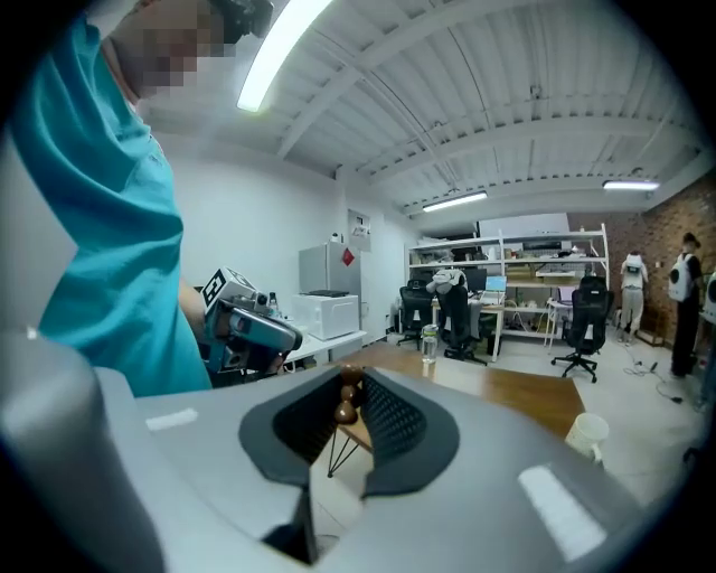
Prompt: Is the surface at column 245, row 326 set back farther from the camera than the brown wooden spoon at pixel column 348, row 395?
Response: Yes

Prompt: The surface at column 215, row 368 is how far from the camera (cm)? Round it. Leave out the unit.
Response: 19

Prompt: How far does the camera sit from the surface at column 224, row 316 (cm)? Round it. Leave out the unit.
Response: 21

